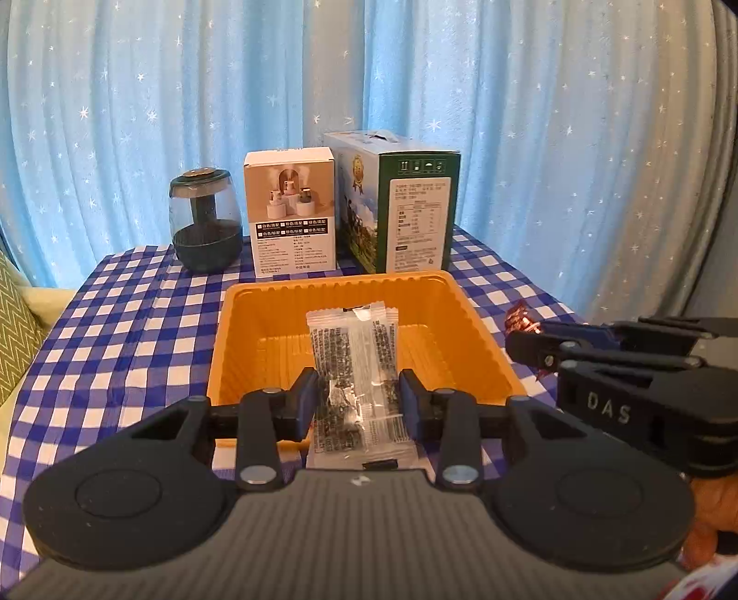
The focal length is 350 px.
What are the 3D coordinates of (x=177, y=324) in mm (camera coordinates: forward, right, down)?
(430, -268, 35)

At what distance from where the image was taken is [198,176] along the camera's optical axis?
484mm

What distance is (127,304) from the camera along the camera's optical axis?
18.07 inches

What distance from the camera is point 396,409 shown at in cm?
14.3

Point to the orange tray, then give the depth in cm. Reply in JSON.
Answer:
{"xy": [480, 337], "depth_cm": 34.4}

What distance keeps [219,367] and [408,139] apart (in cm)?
44.9

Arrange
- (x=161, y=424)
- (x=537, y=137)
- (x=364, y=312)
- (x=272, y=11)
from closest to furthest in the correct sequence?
(x=161, y=424) → (x=364, y=312) → (x=272, y=11) → (x=537, y=137)

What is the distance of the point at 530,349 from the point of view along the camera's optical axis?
171 millimetres

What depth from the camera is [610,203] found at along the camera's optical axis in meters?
0.833

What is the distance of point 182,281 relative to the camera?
526mm

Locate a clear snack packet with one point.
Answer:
(354, 369)

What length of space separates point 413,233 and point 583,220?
2.097 ft

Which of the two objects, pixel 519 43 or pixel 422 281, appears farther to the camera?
pixel 519 43

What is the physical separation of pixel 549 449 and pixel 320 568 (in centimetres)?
5.3

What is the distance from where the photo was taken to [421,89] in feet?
2.086

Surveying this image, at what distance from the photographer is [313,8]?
19.11 inches

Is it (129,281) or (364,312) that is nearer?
(364,312)

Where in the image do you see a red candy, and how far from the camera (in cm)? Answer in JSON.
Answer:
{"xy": [520, 319], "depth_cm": 19.0}

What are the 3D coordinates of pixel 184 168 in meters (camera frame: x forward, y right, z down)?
(0.707, -0.447, -0.317)

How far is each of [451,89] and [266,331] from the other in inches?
24.46
